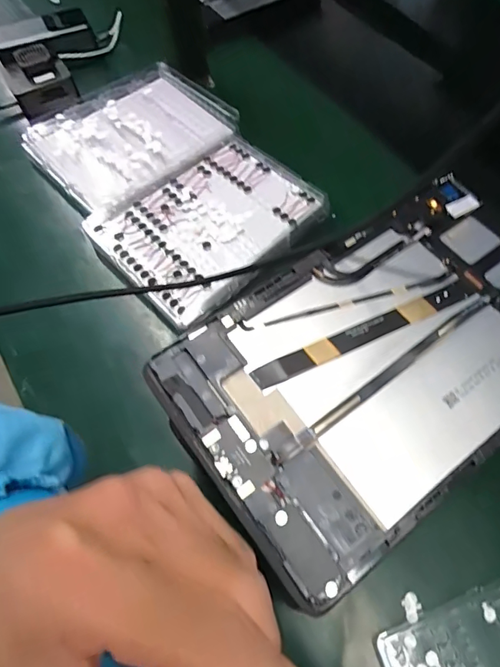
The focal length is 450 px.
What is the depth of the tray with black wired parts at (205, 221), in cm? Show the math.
Edge pixels: (127, 282), (273, 159)
Physical size ~ 20.7 cm
Size in pixels = sqrt((273 - 127)**2 + (282 - 159)**2) = 191 px
Distance = focal length * physical size / size in pixels = 450 * 20.7 / 191 = 48.8 cm
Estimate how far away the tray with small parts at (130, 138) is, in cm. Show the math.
Edge pixels: (47, 179), (210, 93)
Physical size ~ 23.1 cm
Size in pixels = sqrt((210 - 47)**2 + (179 - 93)**2) = 184 px
Distance = focal length * physical size / size in pixels = 450 * 23.1 / 184 = 56.5 cm
